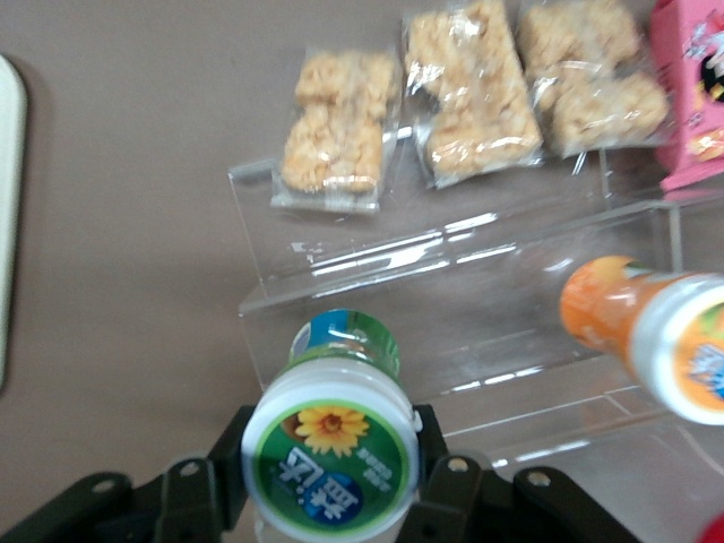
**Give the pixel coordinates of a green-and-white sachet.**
There isn't a green-and-white sachet in this view.

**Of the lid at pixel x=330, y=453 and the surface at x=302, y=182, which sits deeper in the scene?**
the surface at x=302, y=182

